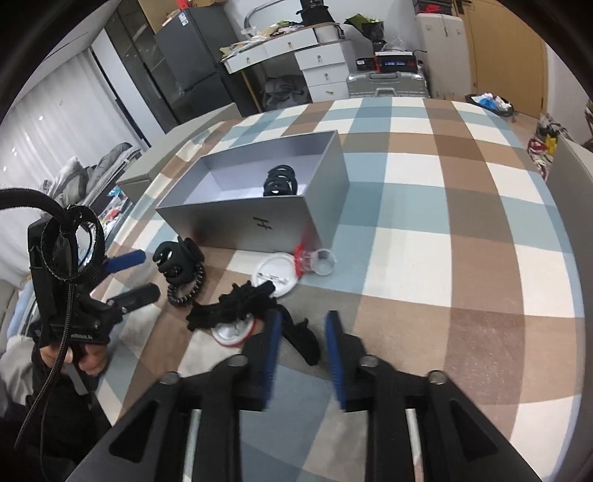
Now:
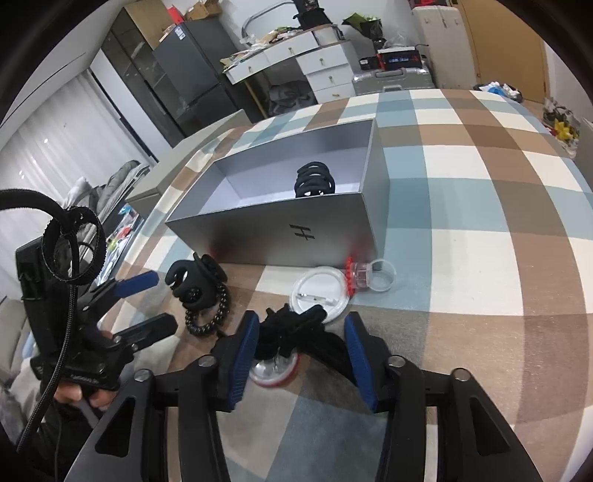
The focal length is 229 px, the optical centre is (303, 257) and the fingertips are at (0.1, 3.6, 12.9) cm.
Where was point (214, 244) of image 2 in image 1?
[195, 229]
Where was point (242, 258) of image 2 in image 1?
[217, 243]
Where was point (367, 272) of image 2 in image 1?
[312, 258]
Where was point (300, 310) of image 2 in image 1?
[257, 285]
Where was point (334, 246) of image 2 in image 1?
[288, 236]
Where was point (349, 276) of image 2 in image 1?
[297, 261]
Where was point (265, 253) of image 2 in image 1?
[236, 239]
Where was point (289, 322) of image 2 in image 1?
[247, 293]
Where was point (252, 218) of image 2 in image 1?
[228, 210]
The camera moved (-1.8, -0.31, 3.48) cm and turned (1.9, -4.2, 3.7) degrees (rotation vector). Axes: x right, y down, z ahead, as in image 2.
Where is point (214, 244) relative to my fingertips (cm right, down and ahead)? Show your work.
Match in image 1: (195, 229)
Lens distortion: small
Corrected for the turn = (195, 229) rotated by (-1.9, 4.2, -3.7) degrees = (214, 244)
Parallax in x = 214 - 214 = 0 px, too small to triangulate
Depth by eye ≈ 18.2 cm
Right of the camera ≈ -7.5 cm
Down from the camera ≈ -1.1 cm
Offset = (right, down, depth) - fingertips = (-7.5, -1.1, 18.2) - (0.1, 3.6, 12.9) = (-7.6, -4.7, 5.3) cm
If I closed now, would that point be between the fingertips? no
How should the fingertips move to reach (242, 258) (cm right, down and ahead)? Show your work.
Match in image 1: (217, 243)
Lens distortion: small
Corrected for the turn = (217, 243) rotated by (-1.9, 4.2, -3.7) degrees = (235, 256)
Parallax in x = 235 - 242 = -7 px, too small to triangulate
Depth by eye ≈ 19.0 cm
Right of the camera = (x - centre x) * depth / focal length = (242 - 303) * 19.0 / 229 = -5.1 cm
Down from the camera = (y - centre y) * depth / focal length = (258 - 257) * 19.0 / 229 = 0.1 cm
Offset = (right, down, depth) - fingertips = (-5.1, 0.1, 19.0) - (0.1, 3.6, 12.9) = (-5.2, -3.5, 6.1) cm
If I closed now, would that point be between the fingertips? no
